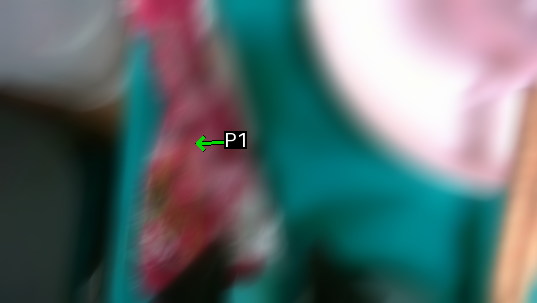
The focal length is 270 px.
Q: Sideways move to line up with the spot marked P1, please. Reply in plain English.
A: About 30 mm left.
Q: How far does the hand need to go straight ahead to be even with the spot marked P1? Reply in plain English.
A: 37 mm from the fingertips.
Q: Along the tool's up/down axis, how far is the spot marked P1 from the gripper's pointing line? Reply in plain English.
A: Offset is 24 mm up.
